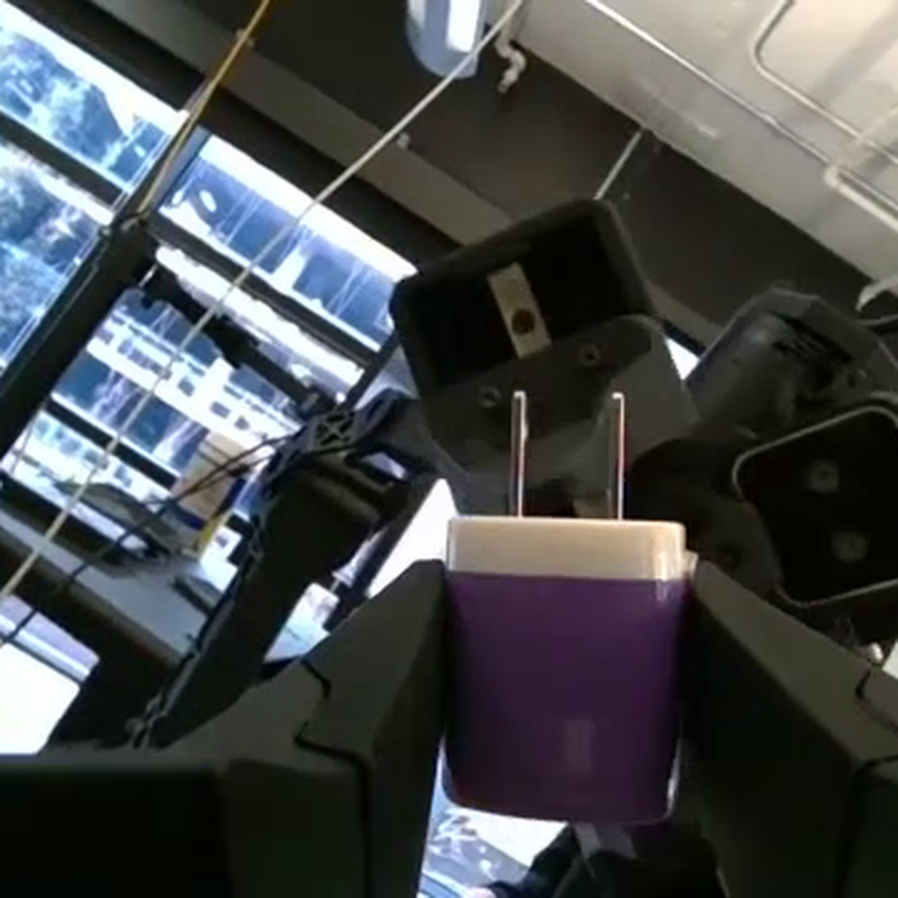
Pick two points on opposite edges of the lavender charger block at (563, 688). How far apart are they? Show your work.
Actual size ≈ 3.5 cm
Opposite edges: (560, 819), (567, 519)
Apparent size = √((567 − 560)² + (819 − 519)²) = 300 px
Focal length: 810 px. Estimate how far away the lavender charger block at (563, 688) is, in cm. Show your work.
Depth = focal length × actual size / apparent size = 810 × 3.5 / 300 = 9.4 cm
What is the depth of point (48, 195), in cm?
316.0
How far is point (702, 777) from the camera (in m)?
0.089
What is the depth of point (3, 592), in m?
0.903
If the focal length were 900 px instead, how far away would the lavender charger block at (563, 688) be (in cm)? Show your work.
Depth = focal length × actual size / apparent size = 900 × 3.5 / 300 = 10.5 cm
